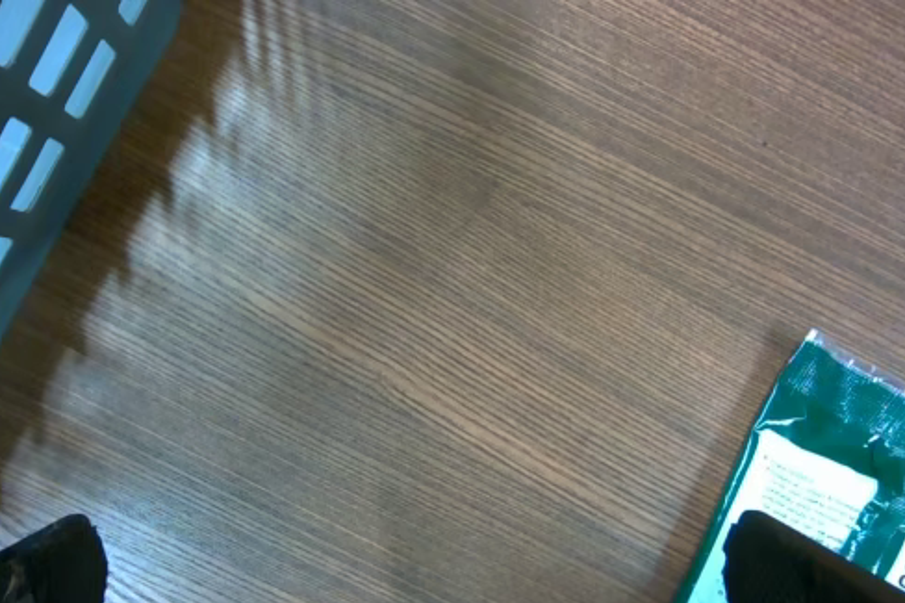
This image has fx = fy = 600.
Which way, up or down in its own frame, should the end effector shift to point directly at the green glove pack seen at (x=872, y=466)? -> Down
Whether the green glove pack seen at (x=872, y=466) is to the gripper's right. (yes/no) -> Yes
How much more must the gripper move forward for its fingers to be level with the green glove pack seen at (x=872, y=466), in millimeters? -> 129 millimeters
